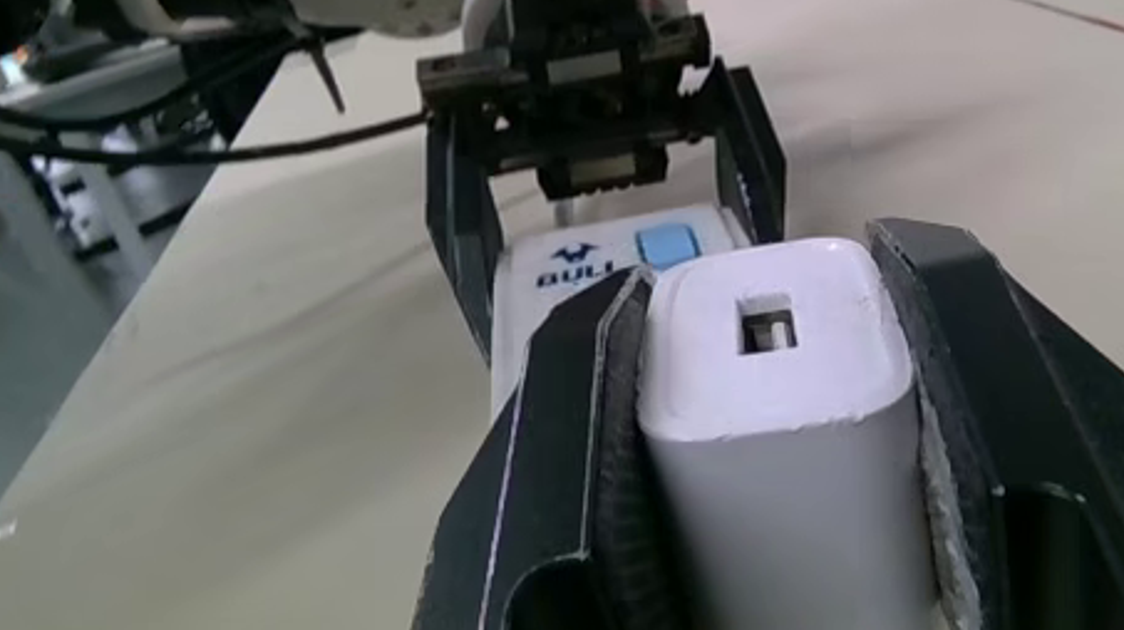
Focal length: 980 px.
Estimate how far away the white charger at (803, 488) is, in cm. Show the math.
True span ≈ 1.9 cm
Opposite edges: (673, 510), (918, 469)
Apparent span = sqrt((918 - 673)^2 + (510 - 469)^2) = 248 px
Distance = focal length * true span / apparent span = 980 * 1.9 / 248 = 7.5 cm
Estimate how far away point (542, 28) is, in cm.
24.5
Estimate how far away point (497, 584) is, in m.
0.062
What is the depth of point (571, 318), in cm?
8.3
